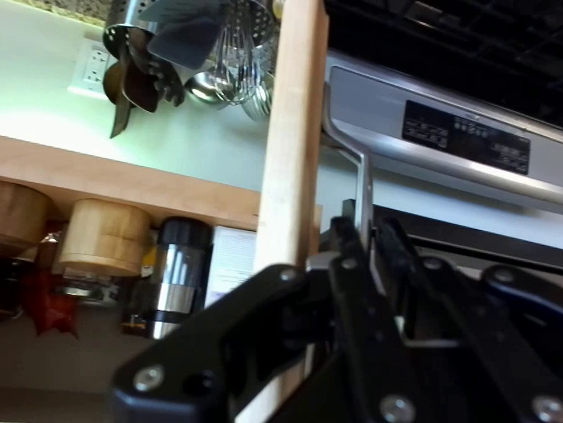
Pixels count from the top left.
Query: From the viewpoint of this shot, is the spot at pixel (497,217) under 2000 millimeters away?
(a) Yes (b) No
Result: a
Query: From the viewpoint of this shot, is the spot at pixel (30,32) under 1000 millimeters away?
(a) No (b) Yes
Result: b
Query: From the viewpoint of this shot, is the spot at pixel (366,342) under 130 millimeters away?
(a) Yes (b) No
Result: a
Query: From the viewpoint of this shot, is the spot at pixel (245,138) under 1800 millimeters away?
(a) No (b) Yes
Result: b
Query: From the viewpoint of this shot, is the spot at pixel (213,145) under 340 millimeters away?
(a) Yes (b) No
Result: b
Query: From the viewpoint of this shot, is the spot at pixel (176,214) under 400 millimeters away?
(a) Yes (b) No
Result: b
